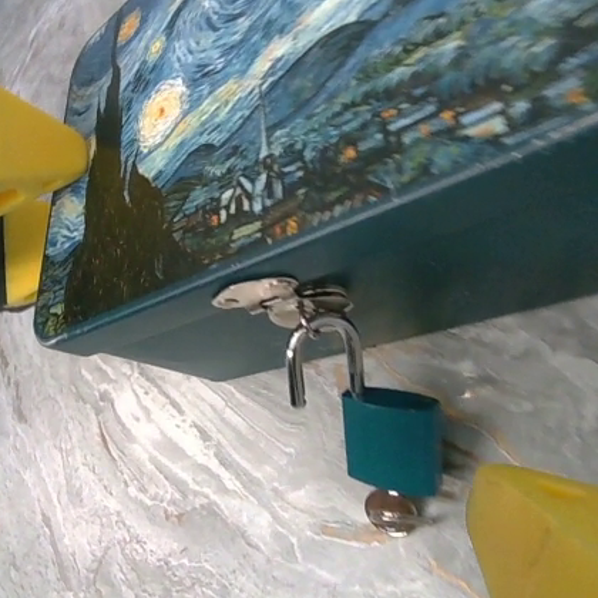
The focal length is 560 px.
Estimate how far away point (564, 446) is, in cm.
13.1
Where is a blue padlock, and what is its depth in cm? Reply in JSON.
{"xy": [390, 434], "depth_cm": 13.6}
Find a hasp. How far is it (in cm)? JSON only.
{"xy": [265, 295], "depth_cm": 12.5}
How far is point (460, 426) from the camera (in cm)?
14.9
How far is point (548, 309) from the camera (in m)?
0.14
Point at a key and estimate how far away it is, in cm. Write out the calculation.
Position in the image: (390, 511)
Edges: (365, 503), (419, 525)
Span in the image = √((419 − 365)² + (525 − 503)²) = 58 px
Actual span ≈ 1.5 cm
Distance = focal length × actual span / span in the image = 560 × 1.5 / 58 = 14.5 cm
